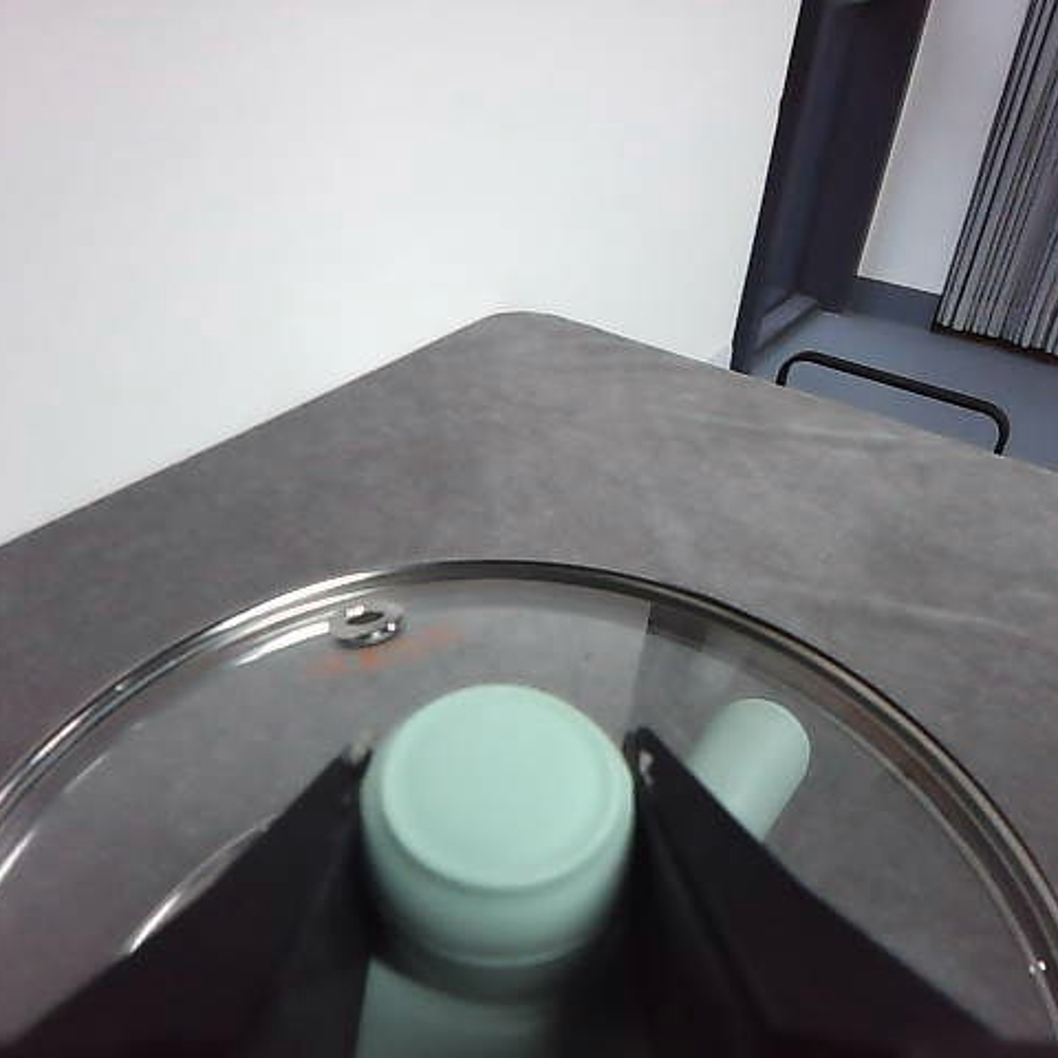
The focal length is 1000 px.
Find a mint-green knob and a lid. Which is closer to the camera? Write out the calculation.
Mint-green knob: pixel (499, 794), depth ≈ 10.7 cm
Lid: pixel (142, 794), depth ≈ 16.2 cm
Compare the depths: 10.7 < 16.2
Closer: mint-green knob
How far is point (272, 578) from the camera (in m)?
0.537
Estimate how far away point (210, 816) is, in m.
0.161
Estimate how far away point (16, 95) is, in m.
0.466
